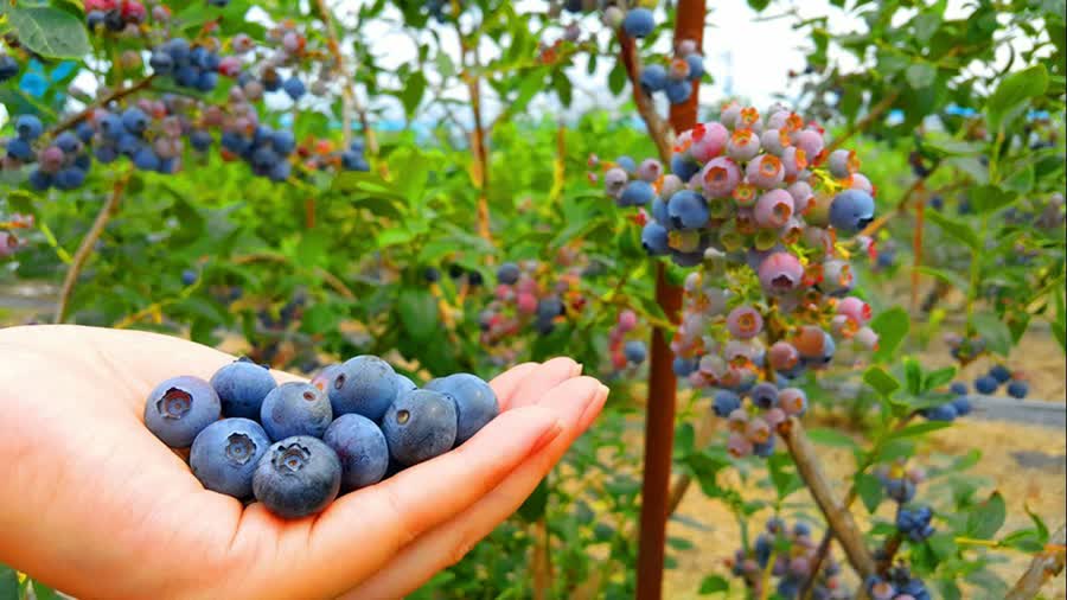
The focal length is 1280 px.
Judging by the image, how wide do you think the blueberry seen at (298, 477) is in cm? 1.8
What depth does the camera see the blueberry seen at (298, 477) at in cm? 28.7
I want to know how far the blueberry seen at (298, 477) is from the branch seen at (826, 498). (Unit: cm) 21.6
